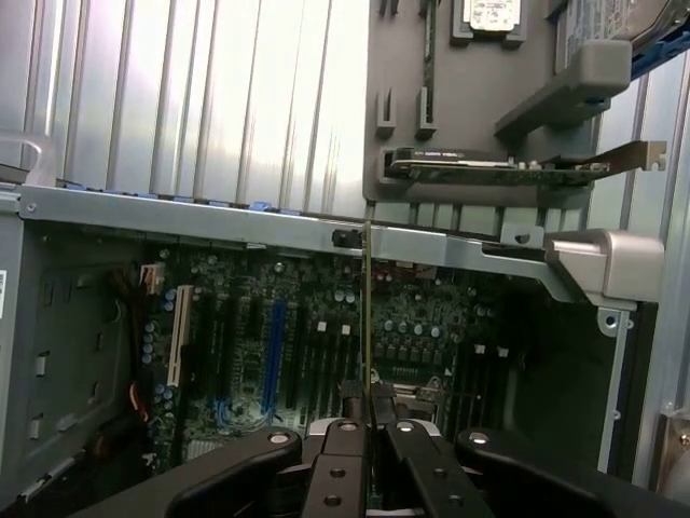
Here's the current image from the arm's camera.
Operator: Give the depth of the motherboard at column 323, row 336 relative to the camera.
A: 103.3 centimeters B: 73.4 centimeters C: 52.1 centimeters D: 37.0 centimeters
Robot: D
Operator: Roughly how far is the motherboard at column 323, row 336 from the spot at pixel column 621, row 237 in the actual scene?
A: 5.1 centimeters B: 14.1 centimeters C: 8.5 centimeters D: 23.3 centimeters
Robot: D
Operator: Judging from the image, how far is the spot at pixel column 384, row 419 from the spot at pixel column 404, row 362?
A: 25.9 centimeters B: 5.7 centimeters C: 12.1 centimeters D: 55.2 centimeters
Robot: A
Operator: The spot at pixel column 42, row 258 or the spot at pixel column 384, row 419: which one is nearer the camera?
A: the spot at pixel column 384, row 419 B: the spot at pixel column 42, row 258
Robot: A
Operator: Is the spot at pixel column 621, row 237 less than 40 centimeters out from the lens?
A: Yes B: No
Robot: A
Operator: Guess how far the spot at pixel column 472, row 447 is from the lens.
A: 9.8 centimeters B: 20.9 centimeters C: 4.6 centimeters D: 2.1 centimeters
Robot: A
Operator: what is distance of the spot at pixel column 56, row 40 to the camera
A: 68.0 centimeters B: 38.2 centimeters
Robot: B
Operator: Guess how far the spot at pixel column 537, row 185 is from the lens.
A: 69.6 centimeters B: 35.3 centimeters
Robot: B
